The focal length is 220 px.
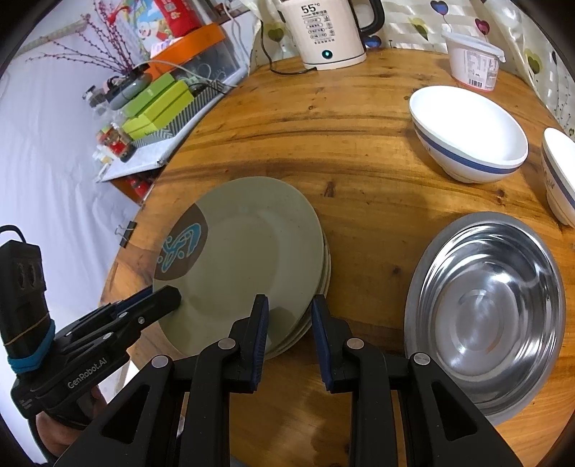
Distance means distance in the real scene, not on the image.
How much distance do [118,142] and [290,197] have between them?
2.368 feet

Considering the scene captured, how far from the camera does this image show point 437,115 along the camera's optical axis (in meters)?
0.14

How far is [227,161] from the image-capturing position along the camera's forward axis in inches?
11.28

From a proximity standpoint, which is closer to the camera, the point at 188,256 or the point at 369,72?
the point at 188,256

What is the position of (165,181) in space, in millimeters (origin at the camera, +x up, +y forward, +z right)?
(113, 343, -220)

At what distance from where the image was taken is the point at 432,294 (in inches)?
3.96

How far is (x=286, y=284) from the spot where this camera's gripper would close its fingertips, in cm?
1.4

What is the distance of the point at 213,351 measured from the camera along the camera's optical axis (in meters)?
0.07

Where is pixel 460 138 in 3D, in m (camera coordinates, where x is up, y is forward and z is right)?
(0.097, 0.138, 0.159)

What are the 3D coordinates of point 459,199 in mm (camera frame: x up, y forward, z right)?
(39, 147, 150)

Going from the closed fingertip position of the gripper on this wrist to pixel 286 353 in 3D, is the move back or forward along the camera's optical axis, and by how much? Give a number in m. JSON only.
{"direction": "forward", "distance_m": 0.019}

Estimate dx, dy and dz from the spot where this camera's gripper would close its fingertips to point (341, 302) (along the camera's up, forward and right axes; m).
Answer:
(-0.006, 0.022, 0.038)

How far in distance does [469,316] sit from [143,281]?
34.5 centimetres

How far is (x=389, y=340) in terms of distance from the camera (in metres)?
0.13

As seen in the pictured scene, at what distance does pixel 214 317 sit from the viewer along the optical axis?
0.487 feet

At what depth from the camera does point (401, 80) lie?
0.25 metres

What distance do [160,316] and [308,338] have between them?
11.0cm

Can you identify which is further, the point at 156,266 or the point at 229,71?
the point at 229,71

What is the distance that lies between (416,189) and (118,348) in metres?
0.25

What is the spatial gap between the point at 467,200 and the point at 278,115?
281mm

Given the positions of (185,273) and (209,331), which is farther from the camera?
(185,273)

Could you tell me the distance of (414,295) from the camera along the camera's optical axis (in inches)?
3.90

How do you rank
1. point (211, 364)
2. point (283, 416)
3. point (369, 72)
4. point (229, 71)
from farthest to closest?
point (229, 71) → point (369, 72) → point (283, 416) → point (211, 364)

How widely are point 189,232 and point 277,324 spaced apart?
11.9cm

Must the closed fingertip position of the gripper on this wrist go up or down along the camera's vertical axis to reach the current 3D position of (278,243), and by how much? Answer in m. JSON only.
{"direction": "up", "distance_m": 0.037}

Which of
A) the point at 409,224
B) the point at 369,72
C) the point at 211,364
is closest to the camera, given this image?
the point at 211,364

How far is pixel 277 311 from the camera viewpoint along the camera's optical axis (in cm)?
13.0
